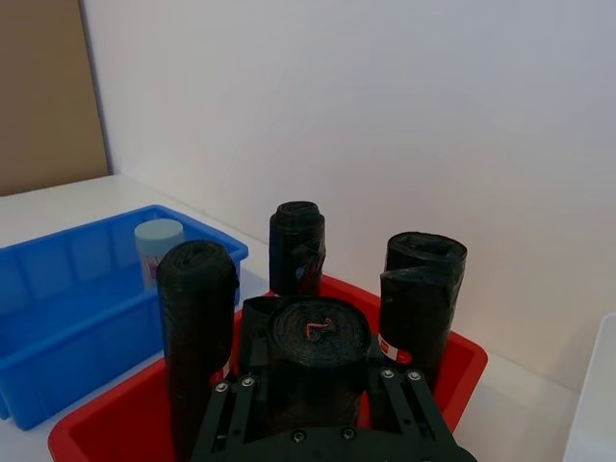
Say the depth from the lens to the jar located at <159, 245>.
38.8 centimetres

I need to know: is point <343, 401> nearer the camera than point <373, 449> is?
no

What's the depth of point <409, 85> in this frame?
35.6 centimetres

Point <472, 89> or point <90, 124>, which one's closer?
point <472, 89>

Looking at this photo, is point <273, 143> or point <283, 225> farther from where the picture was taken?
point <273, 143>

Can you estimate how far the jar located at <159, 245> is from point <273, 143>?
19.8 centimetres

